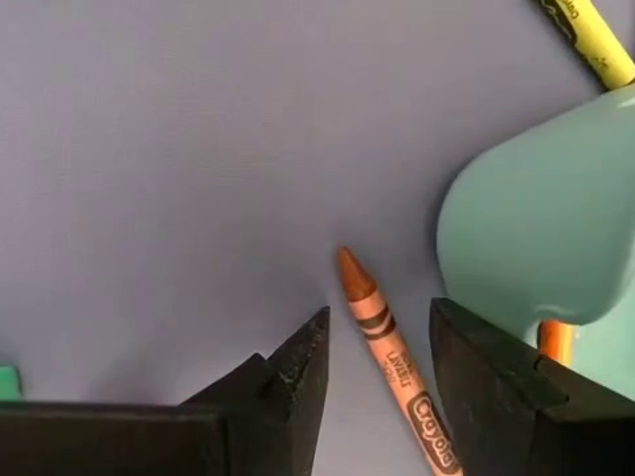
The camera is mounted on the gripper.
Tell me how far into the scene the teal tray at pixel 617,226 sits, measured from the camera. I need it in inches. 2.3 inches.
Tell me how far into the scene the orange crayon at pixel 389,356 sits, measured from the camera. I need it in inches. 4.1 inches.
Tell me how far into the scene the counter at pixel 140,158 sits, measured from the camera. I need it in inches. 3.3 inches.
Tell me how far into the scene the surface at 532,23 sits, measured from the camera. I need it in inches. 4.3 inches.
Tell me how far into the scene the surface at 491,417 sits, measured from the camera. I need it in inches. 2.7 inches.
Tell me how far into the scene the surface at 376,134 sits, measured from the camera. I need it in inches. 3.9 inches.
